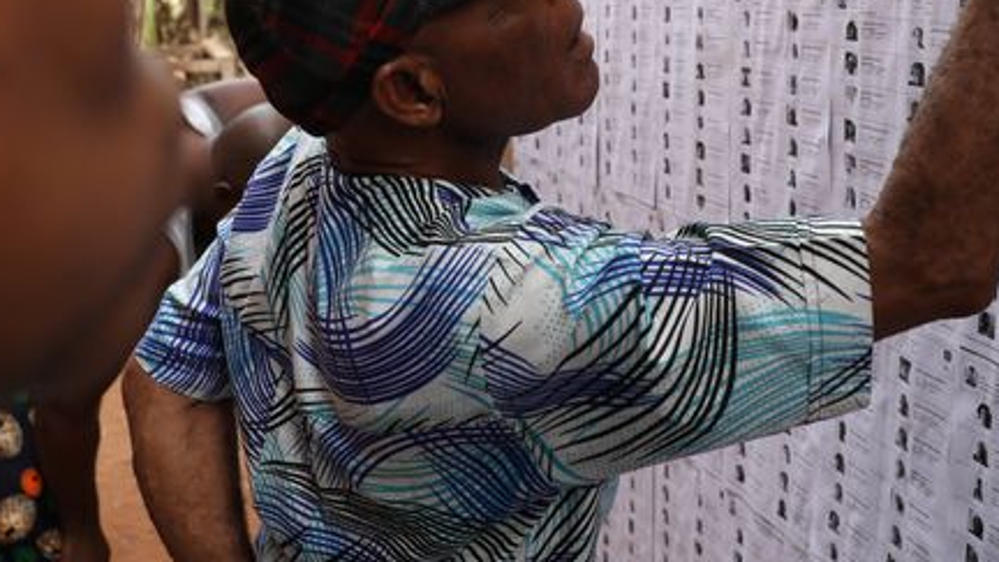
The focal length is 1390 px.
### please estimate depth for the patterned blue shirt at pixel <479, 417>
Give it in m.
approx. 0.840 meters

